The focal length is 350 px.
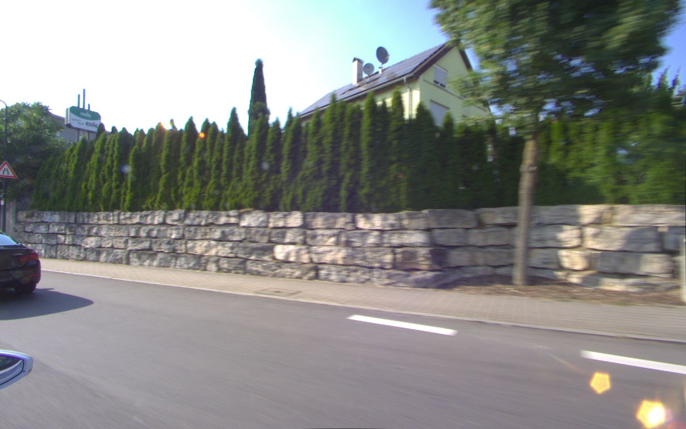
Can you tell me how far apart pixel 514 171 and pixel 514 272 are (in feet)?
8.83

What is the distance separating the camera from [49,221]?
1573 cm

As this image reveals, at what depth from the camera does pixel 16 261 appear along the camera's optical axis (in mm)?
6635

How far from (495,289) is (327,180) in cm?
506

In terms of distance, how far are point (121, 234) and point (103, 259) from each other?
1123 millimetres

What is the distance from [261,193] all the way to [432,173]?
5.15m

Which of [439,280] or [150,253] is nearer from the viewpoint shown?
[439,280]

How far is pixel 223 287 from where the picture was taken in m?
8.04

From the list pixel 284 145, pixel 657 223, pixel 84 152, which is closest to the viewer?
pixel 657 223

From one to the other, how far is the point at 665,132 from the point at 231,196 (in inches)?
440

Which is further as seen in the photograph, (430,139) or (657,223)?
(430,139)

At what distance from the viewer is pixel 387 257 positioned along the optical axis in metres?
8.33

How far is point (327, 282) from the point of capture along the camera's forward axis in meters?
8.63

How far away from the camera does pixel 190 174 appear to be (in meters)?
12.3

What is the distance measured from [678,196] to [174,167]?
558 inches

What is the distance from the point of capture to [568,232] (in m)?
7.94

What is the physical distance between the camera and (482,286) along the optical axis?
25.1 ft

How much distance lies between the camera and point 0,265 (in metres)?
6.42

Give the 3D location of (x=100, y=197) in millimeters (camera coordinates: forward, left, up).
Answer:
(14524, 10071, 947)

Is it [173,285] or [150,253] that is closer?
[173,285]

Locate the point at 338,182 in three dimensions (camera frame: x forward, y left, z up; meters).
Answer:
(9.79, 0.15, 1.03)

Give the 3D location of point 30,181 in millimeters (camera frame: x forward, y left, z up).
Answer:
(17165, 15327, 1868)

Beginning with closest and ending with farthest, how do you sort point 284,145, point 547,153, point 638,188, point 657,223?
point 657,223 < point 638,188 < point 547,153 < point 284,145
